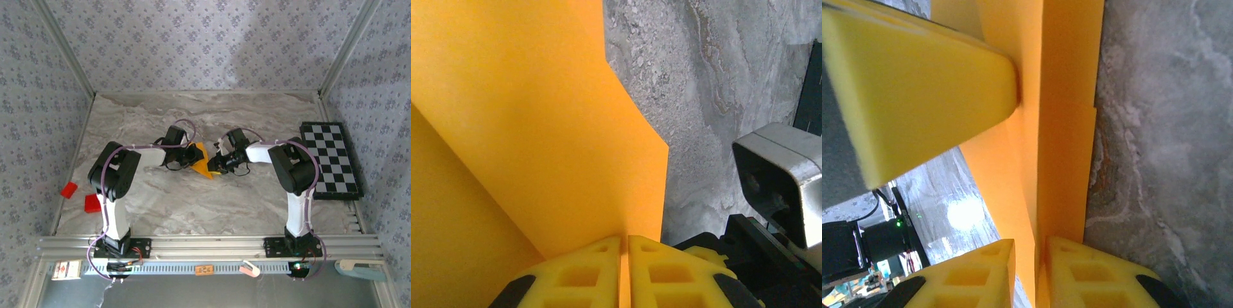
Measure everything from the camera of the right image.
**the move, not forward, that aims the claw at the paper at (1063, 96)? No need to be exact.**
8 millimetres to the right and 57 millimetres up

